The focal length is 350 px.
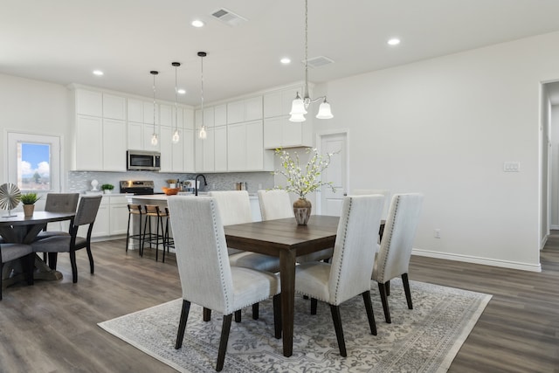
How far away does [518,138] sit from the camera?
4.20 m

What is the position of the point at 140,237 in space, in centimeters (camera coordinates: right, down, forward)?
(-206, 75, 514)

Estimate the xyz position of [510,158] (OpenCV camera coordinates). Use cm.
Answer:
(283, -34, 426)

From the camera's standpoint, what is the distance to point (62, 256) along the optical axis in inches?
199

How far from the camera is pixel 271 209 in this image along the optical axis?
352 centimetres

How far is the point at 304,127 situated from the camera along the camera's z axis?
5957mm

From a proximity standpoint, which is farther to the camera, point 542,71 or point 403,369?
point 542,71

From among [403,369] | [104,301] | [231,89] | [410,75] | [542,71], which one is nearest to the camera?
[403,369]

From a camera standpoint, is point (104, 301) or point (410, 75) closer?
point (104, 301)

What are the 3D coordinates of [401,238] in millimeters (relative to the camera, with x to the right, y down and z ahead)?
(955, 411, 2723)

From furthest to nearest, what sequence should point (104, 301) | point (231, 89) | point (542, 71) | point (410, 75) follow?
point (231, 89) → point (410, 75) → point (542, 71) → point (104, 301)

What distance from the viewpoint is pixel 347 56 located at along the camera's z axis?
4.70 meters

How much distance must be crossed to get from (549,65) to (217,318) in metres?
4.55

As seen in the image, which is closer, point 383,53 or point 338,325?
point 338,325

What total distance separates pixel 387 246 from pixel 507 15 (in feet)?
9.34

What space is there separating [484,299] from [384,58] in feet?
10.6

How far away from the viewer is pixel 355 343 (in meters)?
2.30

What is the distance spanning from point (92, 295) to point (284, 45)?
11.6 feet

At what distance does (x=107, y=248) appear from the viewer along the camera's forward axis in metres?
5.63

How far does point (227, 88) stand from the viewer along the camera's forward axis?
6.38 m

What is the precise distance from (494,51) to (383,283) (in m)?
3.54

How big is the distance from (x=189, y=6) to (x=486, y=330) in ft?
12.3

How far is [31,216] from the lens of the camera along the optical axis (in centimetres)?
373
